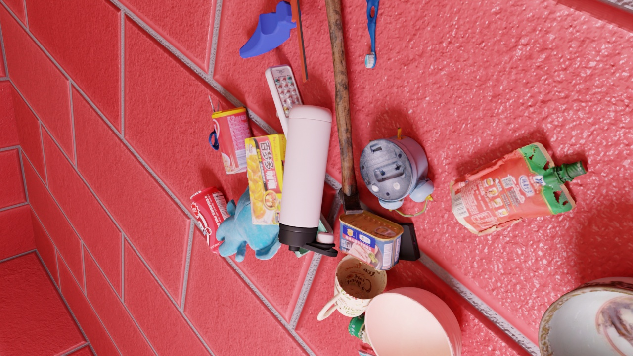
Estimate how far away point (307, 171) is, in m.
0.686
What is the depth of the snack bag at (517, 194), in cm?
53.0
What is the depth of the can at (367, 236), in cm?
68.7
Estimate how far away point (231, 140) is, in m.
0.854
